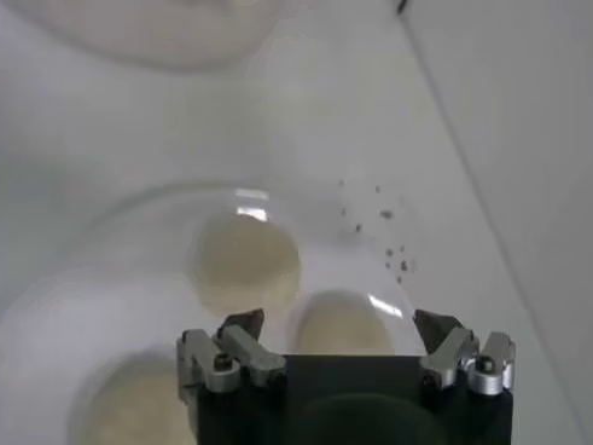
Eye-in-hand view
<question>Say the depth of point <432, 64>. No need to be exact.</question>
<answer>~46 centimetres</answer>
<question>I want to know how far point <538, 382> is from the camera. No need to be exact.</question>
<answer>~39 centimetres</answer>
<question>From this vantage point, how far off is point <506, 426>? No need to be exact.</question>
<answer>~13 centimetres</answer>
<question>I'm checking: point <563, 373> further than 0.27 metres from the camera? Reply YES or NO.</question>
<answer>YES</answer>
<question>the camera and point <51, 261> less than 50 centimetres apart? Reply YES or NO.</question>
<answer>YES</answer>
